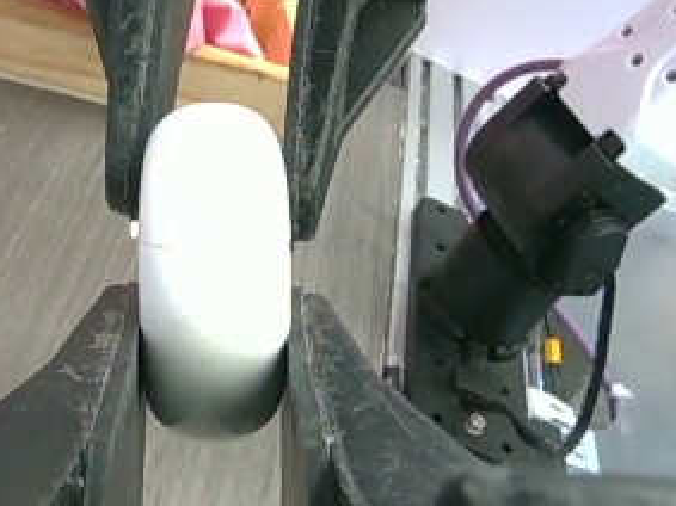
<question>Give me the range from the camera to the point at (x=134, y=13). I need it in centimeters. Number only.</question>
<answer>13.9</answer>
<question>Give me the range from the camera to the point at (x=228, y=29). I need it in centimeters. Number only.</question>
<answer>57.2</answer>
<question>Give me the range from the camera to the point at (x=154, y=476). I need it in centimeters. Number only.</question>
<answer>39.1</answer>
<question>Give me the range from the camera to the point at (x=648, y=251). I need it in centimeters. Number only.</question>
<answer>73.7</answer>
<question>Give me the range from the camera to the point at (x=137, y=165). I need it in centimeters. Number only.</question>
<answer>13.9</answer>
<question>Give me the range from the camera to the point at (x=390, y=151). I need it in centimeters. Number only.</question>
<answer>67.1</answer>
